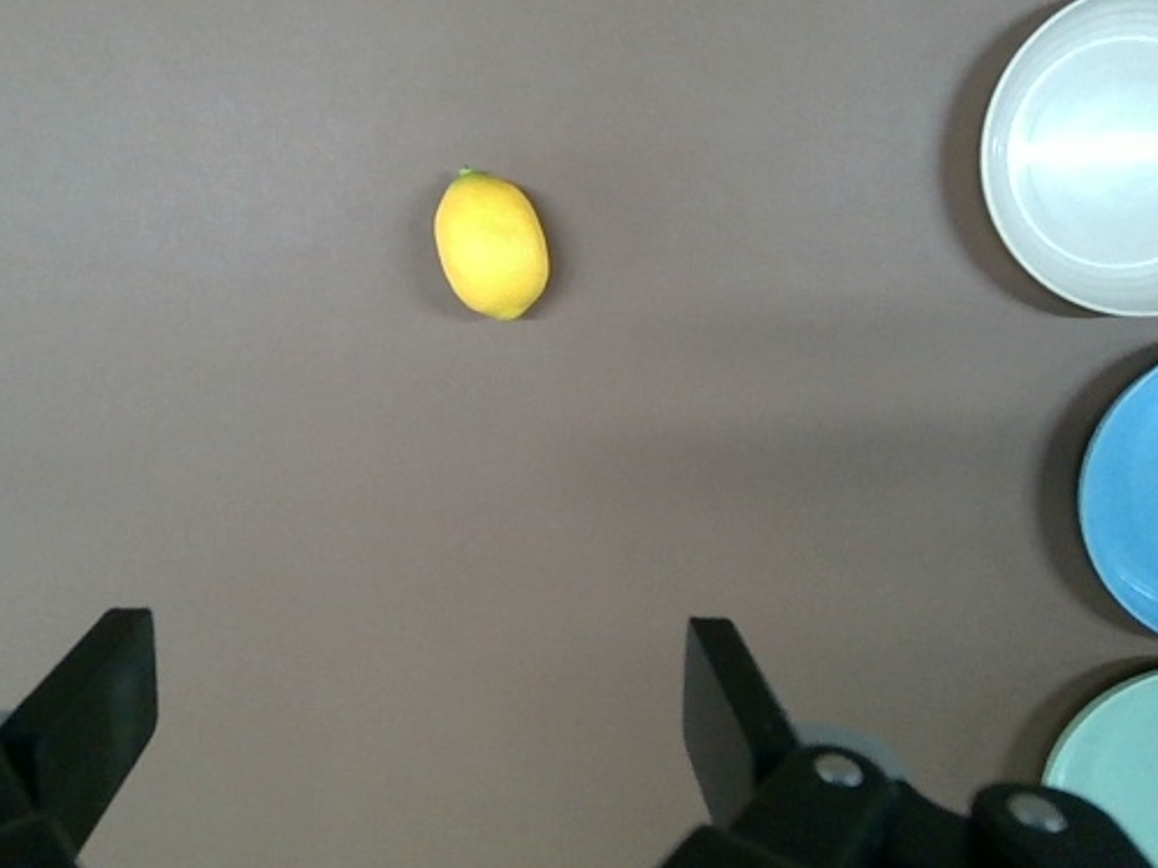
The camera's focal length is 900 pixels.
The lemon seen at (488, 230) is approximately 6.0 centimeters in width.
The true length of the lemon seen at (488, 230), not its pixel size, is 8.9 centimeters.
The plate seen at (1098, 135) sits 53.8 centimeters from the camera.
